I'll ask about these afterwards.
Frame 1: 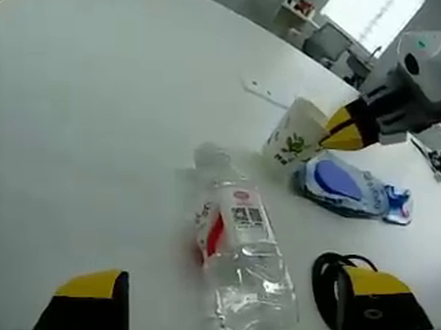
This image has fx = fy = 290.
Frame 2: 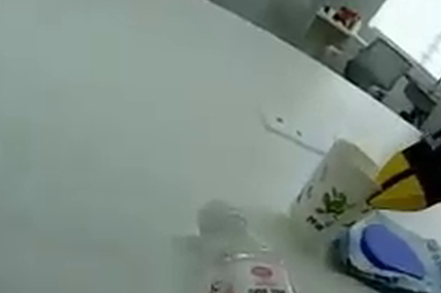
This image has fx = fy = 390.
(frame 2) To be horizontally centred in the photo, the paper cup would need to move left.
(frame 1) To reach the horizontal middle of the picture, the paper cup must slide left.
